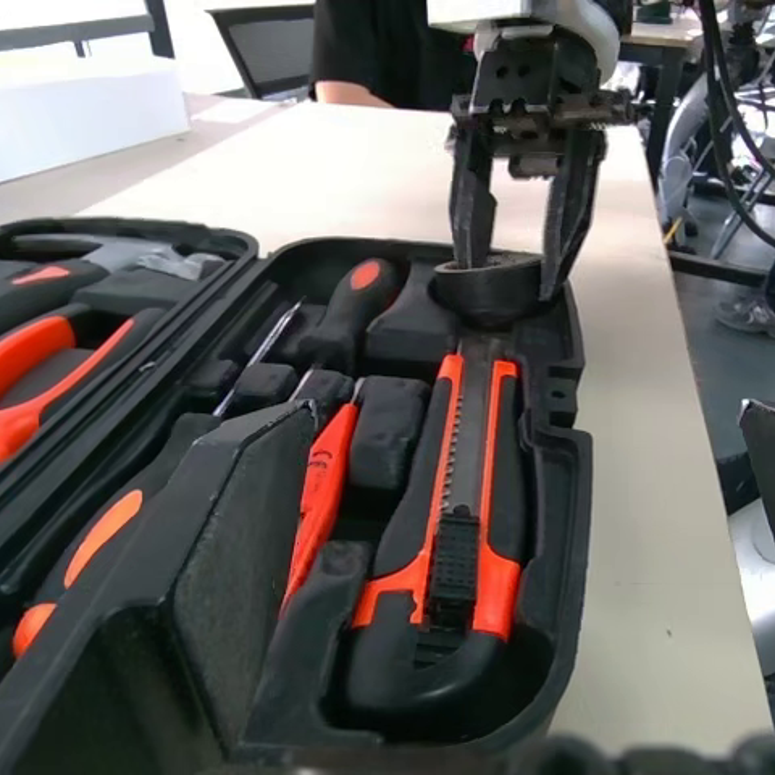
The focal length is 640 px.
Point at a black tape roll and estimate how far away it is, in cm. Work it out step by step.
Pixel: (502, 293)
Edge pixels: (430, 289), (538, 289)
Span in pixels = 538 − 430 = 108 px
Real span ≈ 4.8 cm
Depth = focal length × real span ÷ span in pixels = 640 × 4.8 ÷ 108 = 28.4 cm
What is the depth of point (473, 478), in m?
0.184
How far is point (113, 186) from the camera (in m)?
0.476
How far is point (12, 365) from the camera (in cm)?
22.3
